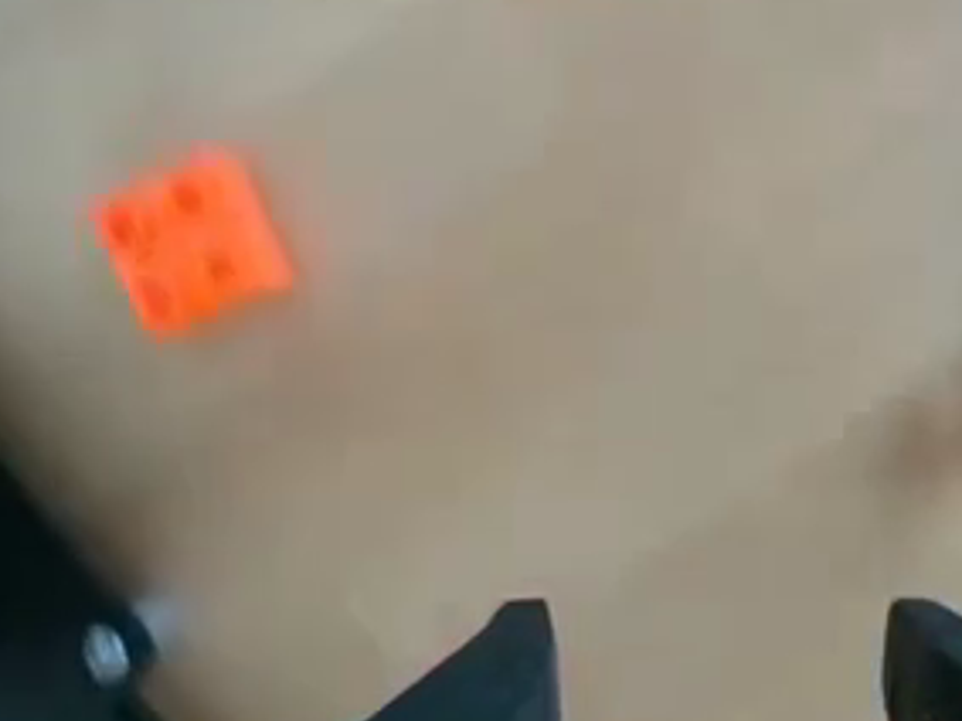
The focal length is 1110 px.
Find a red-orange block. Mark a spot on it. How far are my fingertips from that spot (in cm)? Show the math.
Where the fingertips would meet: pixel (709, 656), depth ≈ 11.0 cm
Red-orange block: pixel (185, 229), depth ≈ 24.6 cm
Forward = object depth − fingertip depth = 24.6 − 11.0 = 13.6 cm
Right of the fingertips ≈ -10.5 cm
Down from the fingertips ≈ -7.2 cm
Straight-line distance = √(forward² + right² + down²) = √(13.6² + (-10.5)² + (-7.2)²) = 18.6 cm
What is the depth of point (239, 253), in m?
0.247
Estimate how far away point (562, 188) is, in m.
0.260
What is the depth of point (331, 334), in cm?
26.7
